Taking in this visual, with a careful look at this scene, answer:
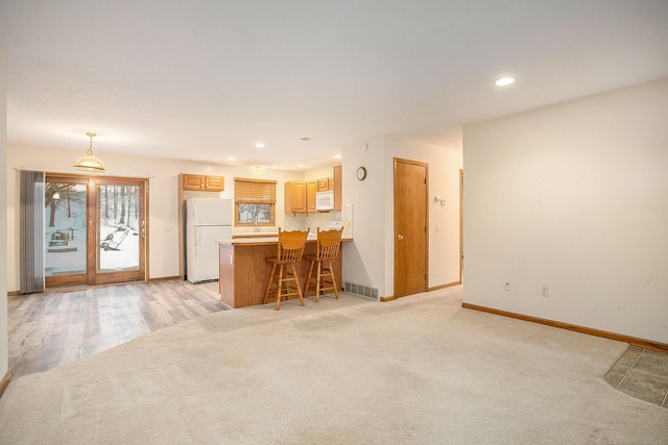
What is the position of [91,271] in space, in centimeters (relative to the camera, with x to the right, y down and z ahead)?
(-437, 88, 620)

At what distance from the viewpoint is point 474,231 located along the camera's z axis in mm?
4484

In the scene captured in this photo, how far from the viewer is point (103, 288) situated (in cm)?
602

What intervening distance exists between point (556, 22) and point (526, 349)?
2.60 m

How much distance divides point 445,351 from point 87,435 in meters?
2.61

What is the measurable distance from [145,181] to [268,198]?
2571 mm

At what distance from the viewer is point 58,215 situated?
596cm

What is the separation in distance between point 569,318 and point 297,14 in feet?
12.7

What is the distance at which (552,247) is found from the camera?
12.3 feet

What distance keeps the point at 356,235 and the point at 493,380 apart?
321 cm

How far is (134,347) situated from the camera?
10.4 ft

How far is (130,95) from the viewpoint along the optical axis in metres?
3.40

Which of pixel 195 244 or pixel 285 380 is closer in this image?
pixel 285 380

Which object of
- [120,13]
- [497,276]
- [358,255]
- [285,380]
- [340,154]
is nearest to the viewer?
[120,13]

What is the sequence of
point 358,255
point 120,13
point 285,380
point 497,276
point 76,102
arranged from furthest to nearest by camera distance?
point 358,255, point 497,276, point 76,102, point 285,380, point 120,13

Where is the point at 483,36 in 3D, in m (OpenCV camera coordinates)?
(1.02, -1.27, 2.35)

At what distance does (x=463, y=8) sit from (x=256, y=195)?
6.45 m

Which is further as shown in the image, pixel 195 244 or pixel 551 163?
pixel 195 244

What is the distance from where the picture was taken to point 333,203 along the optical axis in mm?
6934

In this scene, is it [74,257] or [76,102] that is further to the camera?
[74,257]

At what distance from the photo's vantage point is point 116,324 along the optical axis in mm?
3914

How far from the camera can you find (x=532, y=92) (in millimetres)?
3352

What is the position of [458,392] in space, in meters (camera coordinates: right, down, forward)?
(0.84, 1.15, 2.33)
